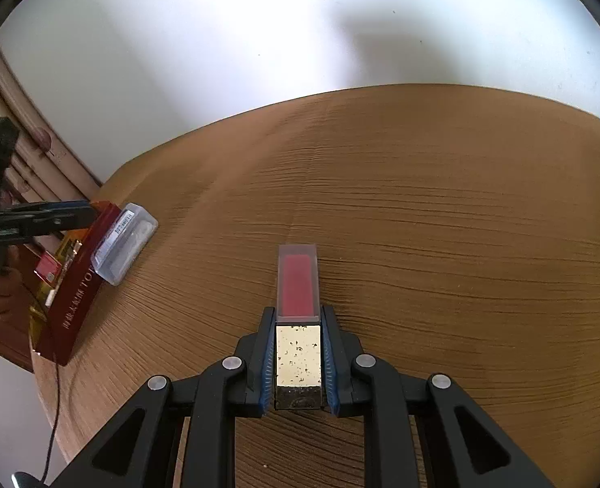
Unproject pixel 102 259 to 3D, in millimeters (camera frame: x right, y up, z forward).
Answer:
(-221, -16, 215)

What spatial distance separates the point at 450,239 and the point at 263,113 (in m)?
0.346

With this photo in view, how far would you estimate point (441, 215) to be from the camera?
0.150m

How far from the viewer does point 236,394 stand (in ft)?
0.214

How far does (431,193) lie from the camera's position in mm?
163

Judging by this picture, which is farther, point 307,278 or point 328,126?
point 328,126

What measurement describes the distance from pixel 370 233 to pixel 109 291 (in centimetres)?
30.1

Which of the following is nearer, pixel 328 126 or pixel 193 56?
pixel 328 126

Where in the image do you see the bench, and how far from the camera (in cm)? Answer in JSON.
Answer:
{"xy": [443, 199], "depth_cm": 15.6}

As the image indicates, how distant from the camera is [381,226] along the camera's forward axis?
0.162 meters

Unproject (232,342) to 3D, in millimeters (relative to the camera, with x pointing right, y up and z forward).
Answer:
(-44, -64, 149)

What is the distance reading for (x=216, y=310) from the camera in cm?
16.9

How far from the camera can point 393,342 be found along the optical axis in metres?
0.117

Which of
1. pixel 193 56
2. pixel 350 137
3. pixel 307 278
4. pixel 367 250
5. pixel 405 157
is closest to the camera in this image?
pixel 307 278

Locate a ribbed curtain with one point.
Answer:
[21,138]

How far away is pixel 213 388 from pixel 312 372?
40 mm

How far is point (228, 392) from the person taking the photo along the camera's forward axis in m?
0.065

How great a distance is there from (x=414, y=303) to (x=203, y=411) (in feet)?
0.379

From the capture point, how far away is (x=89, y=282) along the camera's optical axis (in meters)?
0.238

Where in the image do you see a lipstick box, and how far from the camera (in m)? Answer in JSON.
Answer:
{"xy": [298, 300], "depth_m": 0.109}
